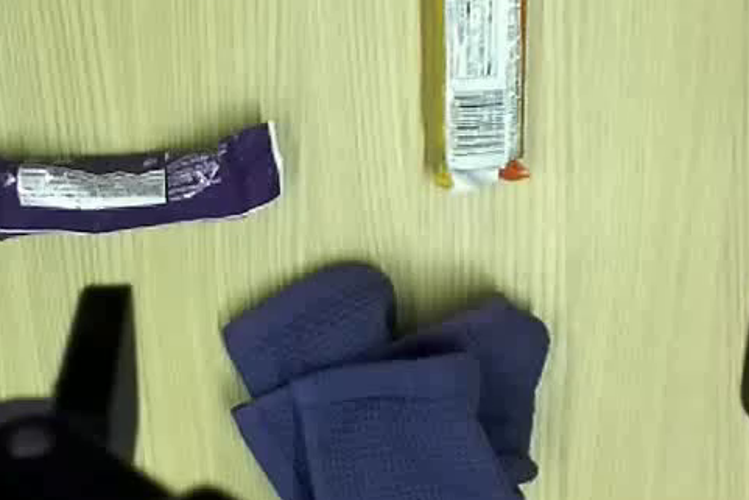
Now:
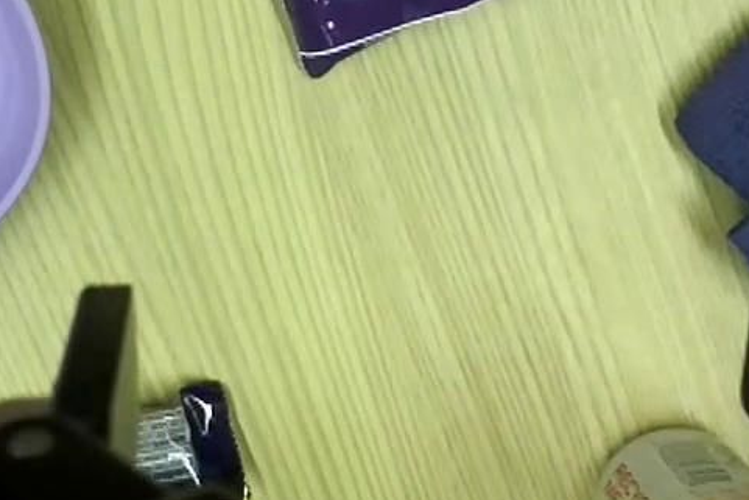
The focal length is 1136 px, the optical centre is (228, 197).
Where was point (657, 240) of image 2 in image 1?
[198, 396]
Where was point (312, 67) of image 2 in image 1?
out of view
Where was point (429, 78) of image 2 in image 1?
[74, 258]
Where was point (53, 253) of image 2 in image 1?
out of view
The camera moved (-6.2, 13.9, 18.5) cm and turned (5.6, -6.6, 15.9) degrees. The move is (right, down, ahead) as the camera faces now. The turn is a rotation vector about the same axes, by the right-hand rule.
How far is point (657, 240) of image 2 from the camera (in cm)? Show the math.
Match in image 1: (198, 396)
Lens distortion: small
Without the rotation = (198, 396) rotated by (-5.6, 6.6, -15.9) degrees = (401, 495)
Disparity in x = 401 − 657 = -256 px
Pixels from centre = 401 − 228 = 173 px
Depth = (focal length × move right − pixels from centre × move ahead) ÷ disparity = (1136 × (-6.2) − 173 × 18.5) ÷ (-256) = (-7043.2 − 3200.5) ÷ (-256) = -10243.7 ÷ (-256) = 40.0 cm
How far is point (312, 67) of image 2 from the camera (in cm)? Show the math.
Match in image 1: out of view, so can't triangulate
Depth by eye ≈ 38.1 cm
